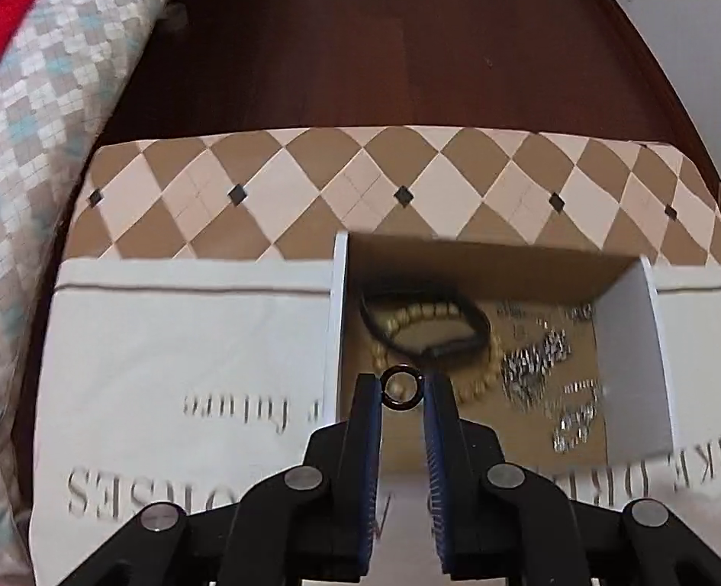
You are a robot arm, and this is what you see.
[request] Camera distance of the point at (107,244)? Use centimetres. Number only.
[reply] 30.7
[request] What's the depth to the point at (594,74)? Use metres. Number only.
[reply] 1.106
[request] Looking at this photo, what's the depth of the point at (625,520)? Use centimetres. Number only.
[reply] 6.0
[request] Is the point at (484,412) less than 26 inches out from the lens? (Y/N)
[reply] Y
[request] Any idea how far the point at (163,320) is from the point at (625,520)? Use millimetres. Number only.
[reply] 284
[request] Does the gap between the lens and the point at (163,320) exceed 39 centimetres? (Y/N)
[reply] N
